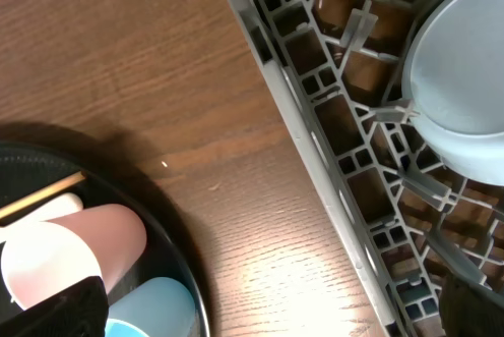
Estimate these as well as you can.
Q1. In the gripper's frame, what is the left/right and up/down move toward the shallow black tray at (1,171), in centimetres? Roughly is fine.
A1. The sideways and vertical offset from the gripper's axis to the shallow black tray at (1,171) is 26 cm left and 5 cm down.

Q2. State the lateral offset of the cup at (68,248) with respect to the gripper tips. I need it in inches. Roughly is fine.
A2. Just about 6 in left.

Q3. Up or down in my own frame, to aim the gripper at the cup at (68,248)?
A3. For pointing at the cup at (68,248), the required vertical shift in the gripper frame is down.

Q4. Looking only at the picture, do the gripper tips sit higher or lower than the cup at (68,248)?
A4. In the picture, the gripper tips appear lower than the cup at (68,248).

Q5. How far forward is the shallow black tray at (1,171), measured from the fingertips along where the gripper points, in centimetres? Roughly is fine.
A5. Approx. 21 cm.

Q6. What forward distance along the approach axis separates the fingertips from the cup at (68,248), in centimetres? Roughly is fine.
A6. 12 cm or so.

